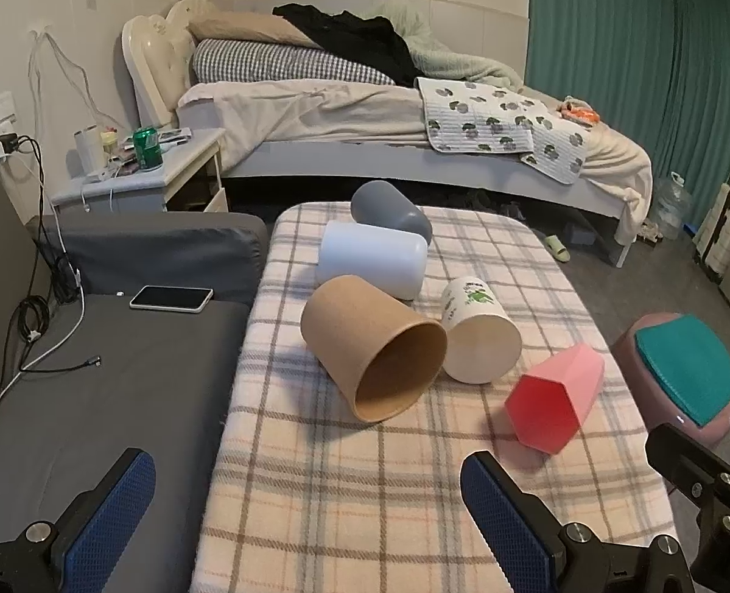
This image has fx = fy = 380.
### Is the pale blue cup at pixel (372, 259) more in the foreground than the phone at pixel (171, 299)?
yes

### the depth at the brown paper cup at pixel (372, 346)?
about 23.0cm

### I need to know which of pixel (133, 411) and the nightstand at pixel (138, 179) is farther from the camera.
the nightstand at pixel (138, 179)

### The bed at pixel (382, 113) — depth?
about 121.7cm

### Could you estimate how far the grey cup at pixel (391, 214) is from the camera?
about 42.2cm

